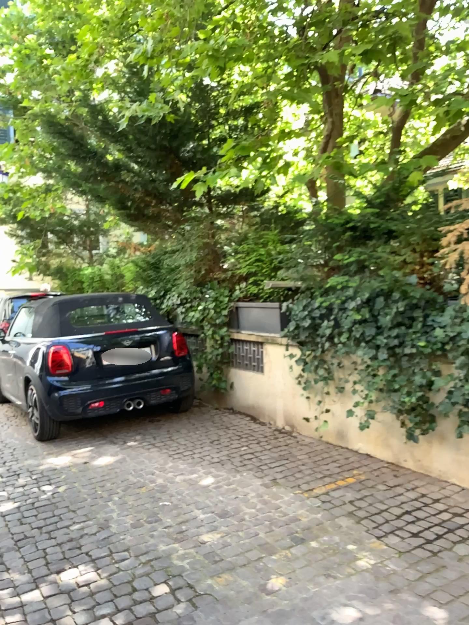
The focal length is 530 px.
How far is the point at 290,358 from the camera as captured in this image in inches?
185

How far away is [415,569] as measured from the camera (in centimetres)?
256

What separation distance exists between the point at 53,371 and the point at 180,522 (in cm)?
235

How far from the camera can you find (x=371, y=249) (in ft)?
13.7

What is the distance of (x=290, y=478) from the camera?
149 inches

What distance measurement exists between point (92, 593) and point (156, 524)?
0.70m

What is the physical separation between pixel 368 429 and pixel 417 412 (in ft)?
2.15

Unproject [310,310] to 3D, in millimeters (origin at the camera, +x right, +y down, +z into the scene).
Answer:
(643, -5, 4523)

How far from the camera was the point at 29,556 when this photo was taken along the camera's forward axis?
9.42 ft

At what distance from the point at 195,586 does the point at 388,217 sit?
114 inches

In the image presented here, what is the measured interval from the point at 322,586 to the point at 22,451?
3251 mm

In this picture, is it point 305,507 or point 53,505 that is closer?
point 305,507

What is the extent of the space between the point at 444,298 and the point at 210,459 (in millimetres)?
2213

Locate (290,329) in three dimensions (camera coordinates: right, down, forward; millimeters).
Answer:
(489, 168, 4652)

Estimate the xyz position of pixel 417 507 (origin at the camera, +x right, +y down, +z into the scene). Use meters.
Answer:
(1.12, 1.21, 3.23)

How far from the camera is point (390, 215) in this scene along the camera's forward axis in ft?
13.2

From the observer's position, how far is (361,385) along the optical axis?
13.7 ft

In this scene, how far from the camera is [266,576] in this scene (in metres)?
2.55

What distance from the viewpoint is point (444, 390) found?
3498mm
